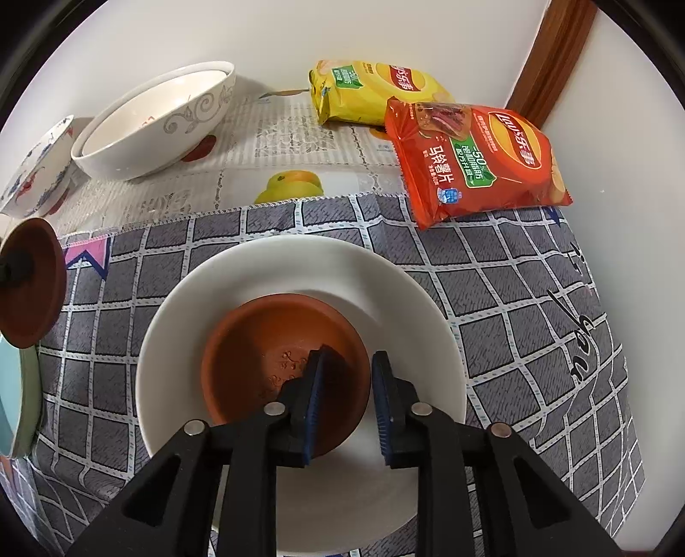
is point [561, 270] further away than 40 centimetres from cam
Nope.
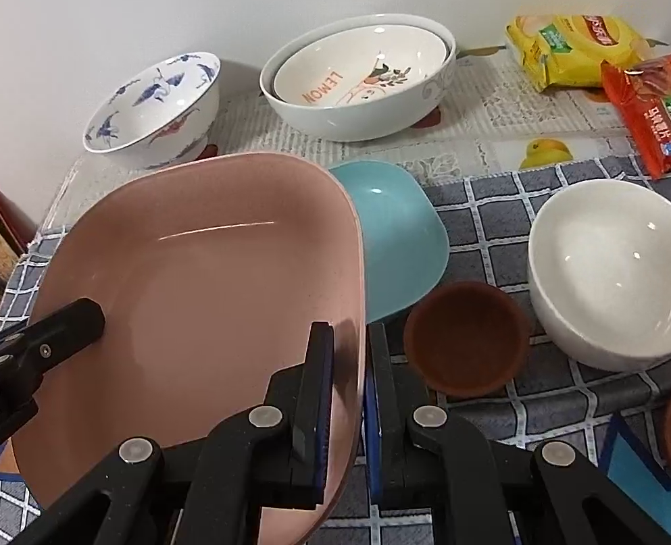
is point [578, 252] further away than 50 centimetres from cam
Nope.
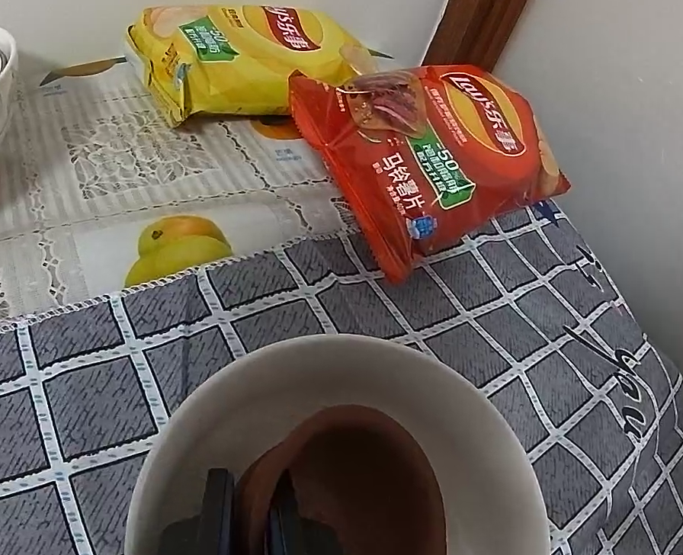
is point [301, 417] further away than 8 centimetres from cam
Yep.
